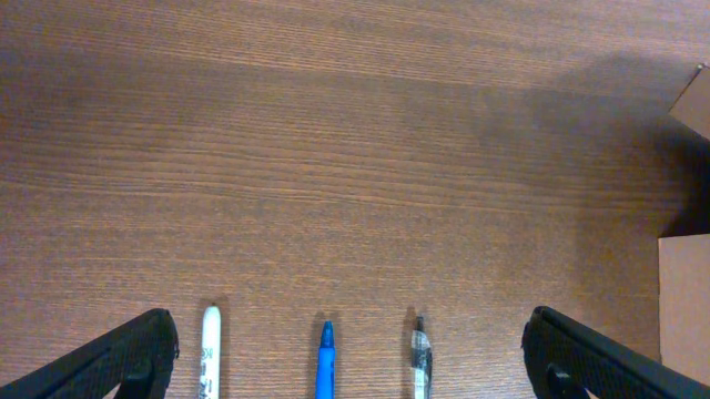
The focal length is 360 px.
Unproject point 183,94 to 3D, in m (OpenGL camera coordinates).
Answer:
(-0.129, 0.079, -0.267)

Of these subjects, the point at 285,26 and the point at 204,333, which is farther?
the point at 285,26

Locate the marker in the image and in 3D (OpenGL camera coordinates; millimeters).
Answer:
(209,355), at (-93, -98, -227)

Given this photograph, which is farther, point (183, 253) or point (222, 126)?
point (222, 126)

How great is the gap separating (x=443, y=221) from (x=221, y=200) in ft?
0.53

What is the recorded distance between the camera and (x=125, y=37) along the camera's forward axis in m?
0.27

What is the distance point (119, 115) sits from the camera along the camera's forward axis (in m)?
0.26

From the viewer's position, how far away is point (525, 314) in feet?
0.86

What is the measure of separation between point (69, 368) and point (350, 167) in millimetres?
218

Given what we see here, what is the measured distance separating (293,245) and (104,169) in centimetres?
14.3

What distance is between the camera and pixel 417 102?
0.29 metres

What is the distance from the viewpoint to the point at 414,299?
0.25m

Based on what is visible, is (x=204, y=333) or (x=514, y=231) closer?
(x=204, y=333)

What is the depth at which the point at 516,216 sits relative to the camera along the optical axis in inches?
10.86

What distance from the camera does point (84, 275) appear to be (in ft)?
0.77

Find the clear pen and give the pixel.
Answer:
[419, 357]

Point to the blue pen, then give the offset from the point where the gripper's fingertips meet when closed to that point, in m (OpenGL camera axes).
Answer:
(325, 360), offset (-0.019, -0.069, -0.135)

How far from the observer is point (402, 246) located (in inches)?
10.30

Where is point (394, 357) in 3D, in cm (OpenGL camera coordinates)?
(2.6, -10.7, -24.5)

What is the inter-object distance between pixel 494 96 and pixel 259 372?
0.27 meters
